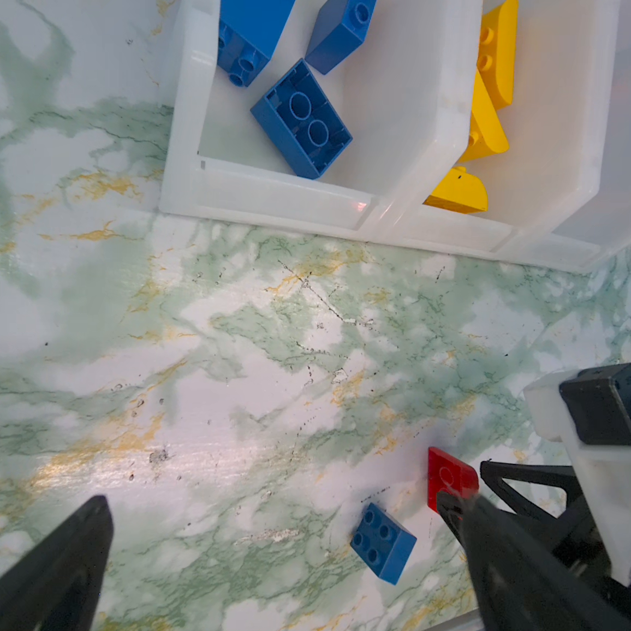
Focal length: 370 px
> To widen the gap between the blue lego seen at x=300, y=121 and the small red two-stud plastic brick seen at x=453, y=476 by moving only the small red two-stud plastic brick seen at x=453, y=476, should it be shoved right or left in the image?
Right.
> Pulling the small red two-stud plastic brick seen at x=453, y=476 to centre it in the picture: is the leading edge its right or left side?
Left.
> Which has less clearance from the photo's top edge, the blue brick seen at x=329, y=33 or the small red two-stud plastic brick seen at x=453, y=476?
The blue brick.
